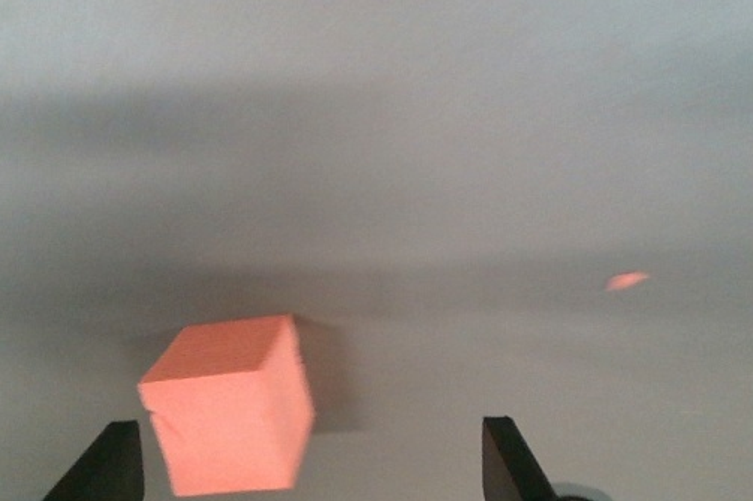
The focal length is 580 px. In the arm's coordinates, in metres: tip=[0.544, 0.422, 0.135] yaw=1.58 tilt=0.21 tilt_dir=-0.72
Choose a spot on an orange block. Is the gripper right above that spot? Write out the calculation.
Orange block: pixel (225, 397)
Where the gripper would land: (364, 261)
Offset right in the picture ≈ -0.050 m
Offset up in the picture ≈ -0.035 m
Picture right, in the arm's axes = (cos(yaw), sin(yaw)) = (cos(1.58), sin(1.58)) = (-0.009, 1.000)
Picture up, in the arm's axes = (-sin(yaw), cos(yaw)) = (-1.000, -0.009)
Move = offset right × picture right + offset up × picture up = -0.050 × (-0.009, 1.000) + (-0.035) × (-1.000, -0.009) = (0.035, -0.050) m
Goal = tip + move = (0.544, 0.422) + (0.035, -0.050) = (0.579, 0.372) m
Length of the move = √(0.035² + (-0.050)²) = 0.061 m
Lined up (within 0.02 m)? 0.061 ≥ 0.02, so no
